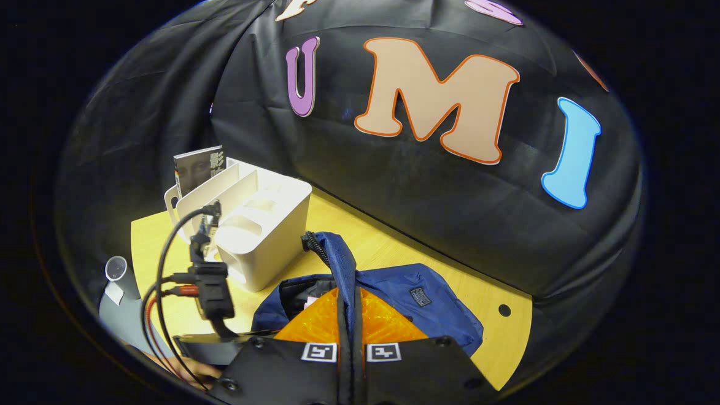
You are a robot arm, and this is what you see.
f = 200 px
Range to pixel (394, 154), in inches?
Depth: 18.8 in.

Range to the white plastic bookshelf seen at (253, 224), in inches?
Depth: 13.0 in.

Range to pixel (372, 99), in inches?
Depth: 16.0 in.

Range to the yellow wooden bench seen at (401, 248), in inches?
Depth: 22.5 in.

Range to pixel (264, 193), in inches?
Depth: 15.4 in.

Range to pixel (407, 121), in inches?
Depth: 15.8 in.

